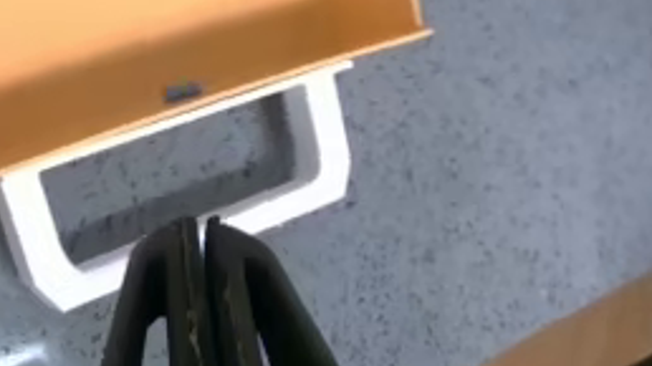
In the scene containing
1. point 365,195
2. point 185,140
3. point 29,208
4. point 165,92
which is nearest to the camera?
point 29,208

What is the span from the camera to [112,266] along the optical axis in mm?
291

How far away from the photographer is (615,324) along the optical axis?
1.71 metres

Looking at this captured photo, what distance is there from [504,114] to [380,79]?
8.4 cm

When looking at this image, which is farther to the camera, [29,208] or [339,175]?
[339,175]

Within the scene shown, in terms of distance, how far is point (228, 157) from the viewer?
0.36 m

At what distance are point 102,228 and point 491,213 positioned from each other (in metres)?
0.22

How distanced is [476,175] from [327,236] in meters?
0.10

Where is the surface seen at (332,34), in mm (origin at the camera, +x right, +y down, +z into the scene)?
(1, -64, 377)

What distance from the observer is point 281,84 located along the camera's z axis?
31.5cm

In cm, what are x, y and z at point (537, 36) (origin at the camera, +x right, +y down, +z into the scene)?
(10.6, -7.5, 47.8)

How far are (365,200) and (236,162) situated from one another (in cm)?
7.4

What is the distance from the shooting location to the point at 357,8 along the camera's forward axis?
36.3cm

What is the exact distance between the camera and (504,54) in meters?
0.46

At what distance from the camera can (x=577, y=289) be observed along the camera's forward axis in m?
0.50

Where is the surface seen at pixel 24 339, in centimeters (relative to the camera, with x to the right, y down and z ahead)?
(-11.7, 6.0, 30.0)

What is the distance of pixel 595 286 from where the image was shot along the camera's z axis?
0.51 m

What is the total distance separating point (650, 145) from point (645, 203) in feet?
0.11

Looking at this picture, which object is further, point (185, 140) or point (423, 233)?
point (423, 233)

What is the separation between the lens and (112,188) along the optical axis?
0.33 metres

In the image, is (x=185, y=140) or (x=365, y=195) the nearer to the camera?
(x=185, y=140)

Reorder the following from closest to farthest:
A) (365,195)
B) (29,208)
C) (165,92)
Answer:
1. (29,208)
2. (165,92)
3. (365,195)

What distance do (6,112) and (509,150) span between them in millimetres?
272
